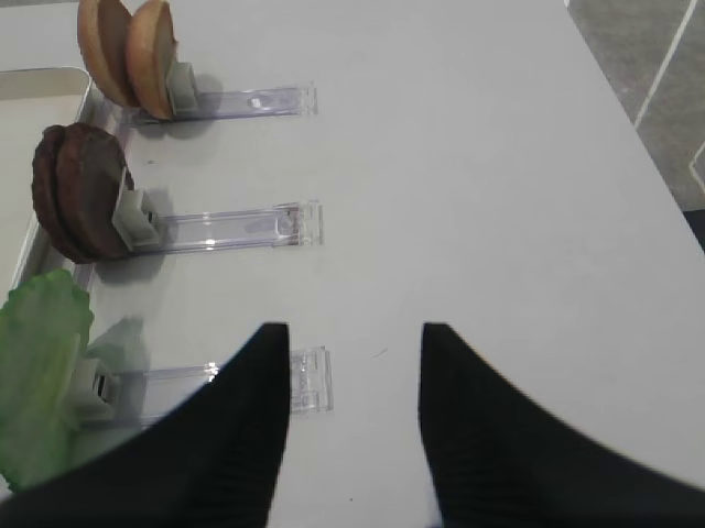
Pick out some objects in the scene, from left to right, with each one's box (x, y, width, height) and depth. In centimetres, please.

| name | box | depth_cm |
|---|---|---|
| white tray | [0, 68, 93, 222] | 50.4 |
| green lettuce leaf | [0, 270, 94, 222] | 28.2 |
| brown burger patty | [32, 125, 65, 139] | 31.9 |
| brown burger patty | [56, 123, 73, 137] | 34.1 |
| tan burger bun | [77, 0, 62, 107] | 39.2 |
| clear plastic rail | [82, 346, 251, 83] | 33.1 |
| tan burger bun | [126, 0, 50, 119] | 40.7 |
| clear plastic rail | [126, 86, 191, 39] | 49.9 |
| clear plastic rail | [132, 200, 191, 54] | 41.1 |

